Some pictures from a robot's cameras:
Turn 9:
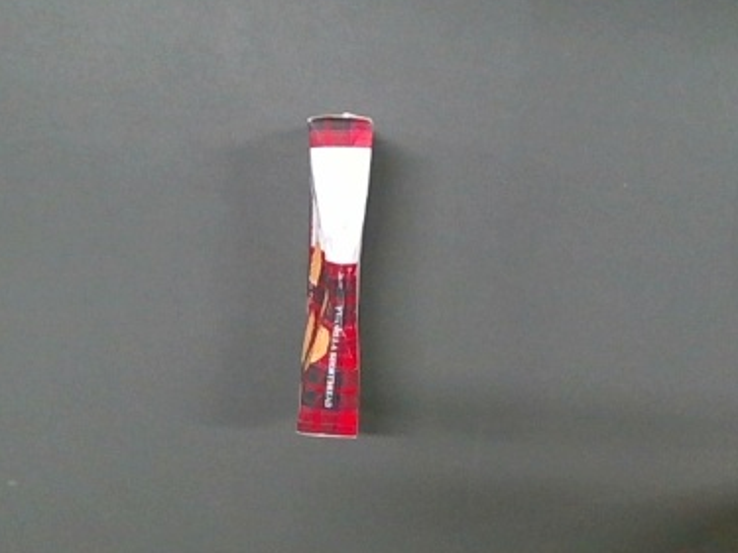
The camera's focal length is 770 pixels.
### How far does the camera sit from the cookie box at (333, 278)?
approximately 49.1cm

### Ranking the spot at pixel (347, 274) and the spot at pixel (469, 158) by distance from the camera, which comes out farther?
the spot at pixel (469, 158)

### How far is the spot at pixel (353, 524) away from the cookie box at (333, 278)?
approximately 24.4cm

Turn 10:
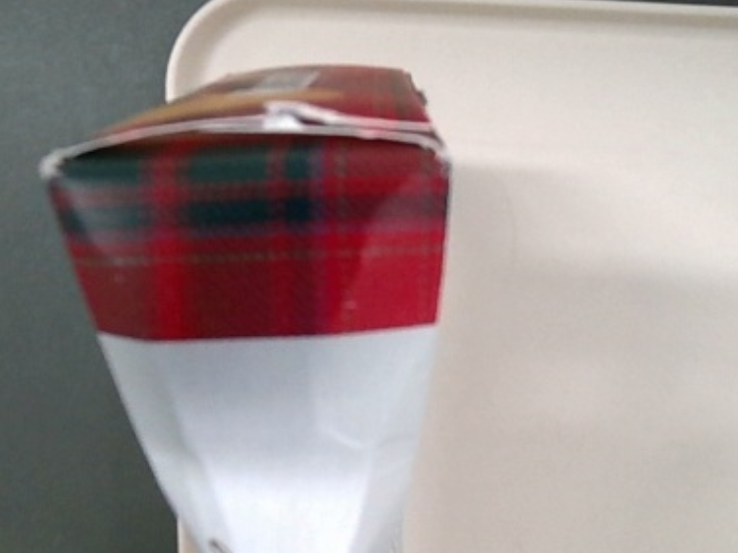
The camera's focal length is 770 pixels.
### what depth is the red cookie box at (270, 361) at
approximately 9.4cm

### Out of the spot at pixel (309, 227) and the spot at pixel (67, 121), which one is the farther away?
the spot at pixel (67, 121)

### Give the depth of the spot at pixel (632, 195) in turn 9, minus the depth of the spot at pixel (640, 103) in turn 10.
31.2cm

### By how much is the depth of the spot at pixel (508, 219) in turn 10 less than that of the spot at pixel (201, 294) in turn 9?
31.9cm

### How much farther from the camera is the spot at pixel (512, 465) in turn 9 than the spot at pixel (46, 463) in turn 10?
32.6cm

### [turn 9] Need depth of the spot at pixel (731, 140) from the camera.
approximately 58.4cm

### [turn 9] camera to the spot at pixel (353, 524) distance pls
approximately 62.3cm

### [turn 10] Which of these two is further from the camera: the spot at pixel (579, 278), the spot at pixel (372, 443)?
the spot at pixel (579, 278)

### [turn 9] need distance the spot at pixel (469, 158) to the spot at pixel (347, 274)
approximately 15.9cm

